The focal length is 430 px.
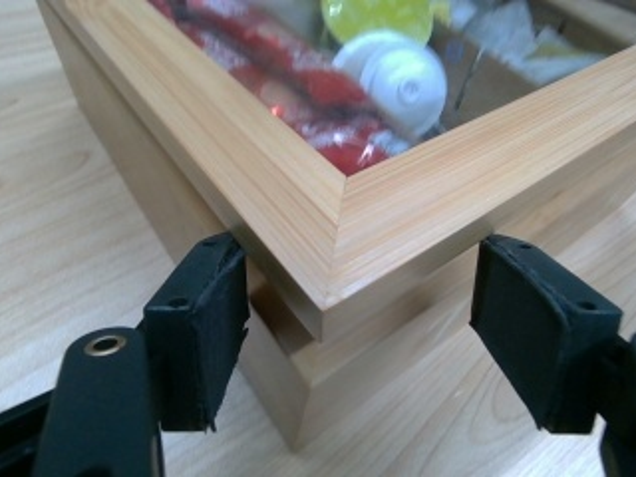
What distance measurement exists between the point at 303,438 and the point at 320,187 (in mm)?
87

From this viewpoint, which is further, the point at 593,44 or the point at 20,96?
the point at 20,96

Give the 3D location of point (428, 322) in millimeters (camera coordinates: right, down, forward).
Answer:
(34, 26, 132)

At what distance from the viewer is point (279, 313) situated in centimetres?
8.8

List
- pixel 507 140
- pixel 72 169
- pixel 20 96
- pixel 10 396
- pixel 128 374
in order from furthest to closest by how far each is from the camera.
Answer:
pixel 20 96, pixel 72 169, pixel 10 396, pixel 507 140, pixel 128 374

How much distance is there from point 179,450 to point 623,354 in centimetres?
13.9

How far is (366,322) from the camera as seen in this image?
3.48 inches

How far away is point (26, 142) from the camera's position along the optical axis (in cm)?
23.0

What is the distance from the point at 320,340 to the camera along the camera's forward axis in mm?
75

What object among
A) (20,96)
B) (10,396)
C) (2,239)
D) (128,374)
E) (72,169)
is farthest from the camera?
(20,96)

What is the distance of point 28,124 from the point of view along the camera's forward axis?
0.781 feet

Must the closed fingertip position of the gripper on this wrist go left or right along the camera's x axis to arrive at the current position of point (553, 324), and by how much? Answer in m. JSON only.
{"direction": "right", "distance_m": 0.029}

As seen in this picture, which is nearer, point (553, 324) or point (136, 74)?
point (553, 324)

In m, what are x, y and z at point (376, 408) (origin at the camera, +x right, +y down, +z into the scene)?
(0.023, 0.066, 0.166)

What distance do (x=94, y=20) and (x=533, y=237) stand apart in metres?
0.148

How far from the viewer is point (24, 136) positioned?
0.762 feet

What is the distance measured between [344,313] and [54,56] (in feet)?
0.977

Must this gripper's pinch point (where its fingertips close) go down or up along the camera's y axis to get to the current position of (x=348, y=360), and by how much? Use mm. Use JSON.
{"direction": "down", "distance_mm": 18}

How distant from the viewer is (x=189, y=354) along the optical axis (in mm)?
70

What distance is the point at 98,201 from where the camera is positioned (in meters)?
0.211

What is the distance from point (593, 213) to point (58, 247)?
240mm

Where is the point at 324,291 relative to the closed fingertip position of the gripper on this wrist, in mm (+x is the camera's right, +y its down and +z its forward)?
(-9, 1, -42)

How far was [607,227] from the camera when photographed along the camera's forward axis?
0.778 feet

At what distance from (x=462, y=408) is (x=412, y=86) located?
0.127 meters

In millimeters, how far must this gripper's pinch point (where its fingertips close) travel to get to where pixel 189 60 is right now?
71

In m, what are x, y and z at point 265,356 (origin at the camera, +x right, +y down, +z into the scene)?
(-0.013, 0.029, 0.104)

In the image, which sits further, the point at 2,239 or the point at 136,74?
the point at 2,239
